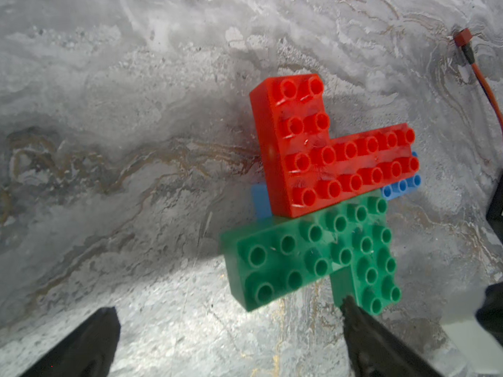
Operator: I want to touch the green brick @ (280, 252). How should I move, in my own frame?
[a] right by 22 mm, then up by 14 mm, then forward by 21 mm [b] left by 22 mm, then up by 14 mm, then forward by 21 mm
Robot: a
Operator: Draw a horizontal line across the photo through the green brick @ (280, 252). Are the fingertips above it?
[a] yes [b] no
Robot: b
